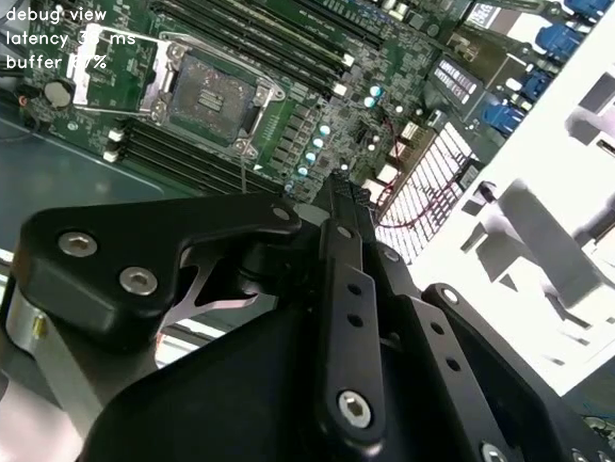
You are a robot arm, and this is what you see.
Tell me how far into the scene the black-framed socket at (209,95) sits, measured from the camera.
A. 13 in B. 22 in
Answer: A
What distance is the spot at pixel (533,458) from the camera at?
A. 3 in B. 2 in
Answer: A
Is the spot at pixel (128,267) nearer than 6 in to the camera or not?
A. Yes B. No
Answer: A
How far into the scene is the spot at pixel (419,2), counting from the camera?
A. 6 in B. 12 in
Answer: B
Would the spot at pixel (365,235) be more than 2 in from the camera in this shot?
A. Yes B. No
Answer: A
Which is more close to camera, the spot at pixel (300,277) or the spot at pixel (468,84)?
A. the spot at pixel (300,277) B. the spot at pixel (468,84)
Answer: A
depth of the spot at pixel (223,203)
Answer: 4 in
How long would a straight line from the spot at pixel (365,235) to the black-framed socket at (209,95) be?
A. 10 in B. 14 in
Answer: A
